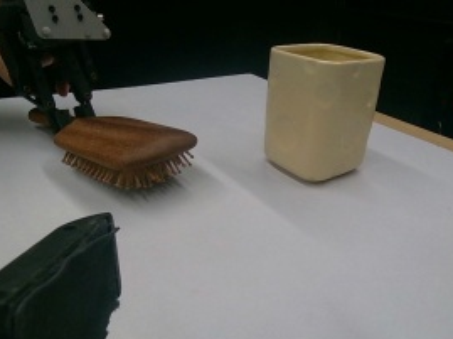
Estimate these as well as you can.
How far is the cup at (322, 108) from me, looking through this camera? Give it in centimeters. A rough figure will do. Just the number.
30
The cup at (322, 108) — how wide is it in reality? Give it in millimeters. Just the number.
97
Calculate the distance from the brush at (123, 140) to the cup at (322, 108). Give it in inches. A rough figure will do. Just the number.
6
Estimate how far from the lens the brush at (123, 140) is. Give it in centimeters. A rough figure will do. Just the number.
29
